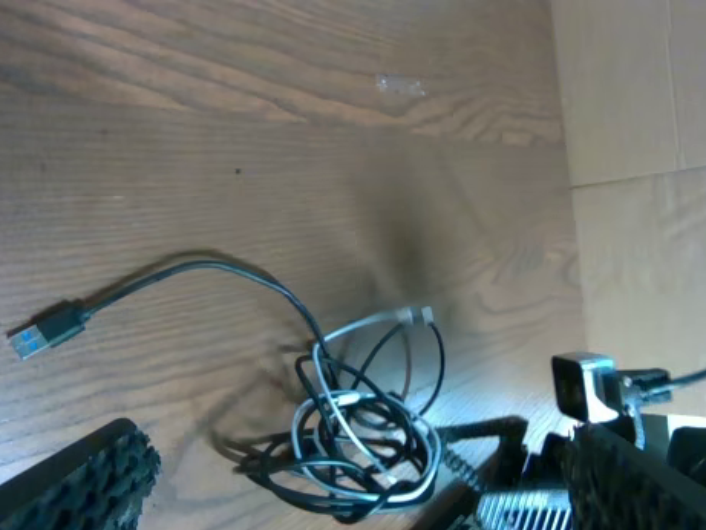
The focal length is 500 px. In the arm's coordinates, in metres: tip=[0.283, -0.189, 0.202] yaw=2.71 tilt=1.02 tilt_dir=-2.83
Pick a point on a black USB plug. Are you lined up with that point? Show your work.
Black USB plug: pixel (57, 323)
Going straight down, the gripper lands at: (4, 390)
Error right in the picture ≈ 0.018 m
Error up in the picture ≈ 0.033 m
Picture right, in the arm's axes = (cos(yaw), sin(yaw)) = (cos(2.71), sin(2.71)) = (-0.908, 0.418)
Picture up, in the arm's axes = (-sin(yaw), cos(yaw)) = (-0.418, -0.908)
Move = error right × picture right + error up × picture up = 0.018 × (-0.908, 0.418) + 0.033 × (-0.418, -0.908) = (-0.030, -0.022) m
Goal = tip + move = (0.283, -0.189) + (-0.030, -0.022) = (0.253, -0.211) m
Distance to move = √((-0.030)² + (-0.022)²) = 0.037 m
Lined up (within 0.02 m)? 0.037 ≥ 0.02, so no
